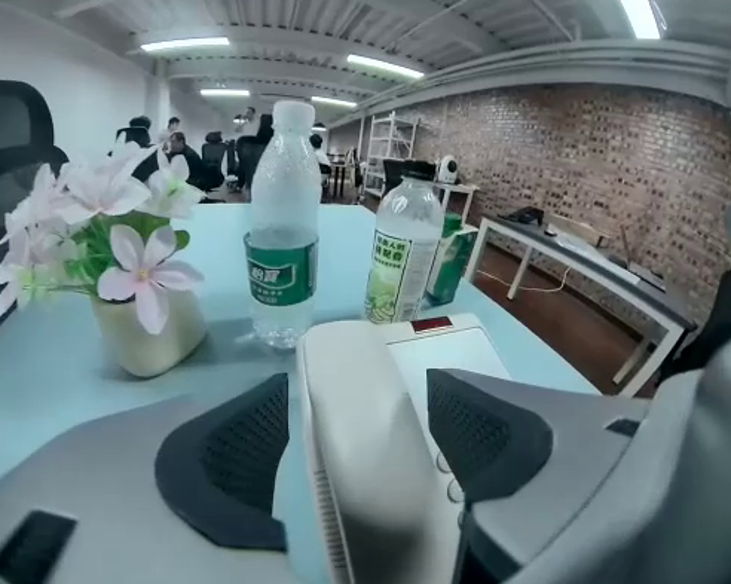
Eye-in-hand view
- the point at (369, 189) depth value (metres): 4.89
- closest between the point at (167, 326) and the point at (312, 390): point at (312, 390)
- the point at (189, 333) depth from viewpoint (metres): 0.19
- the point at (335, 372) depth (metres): 0.12
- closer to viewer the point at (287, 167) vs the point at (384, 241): point at (287, 167)
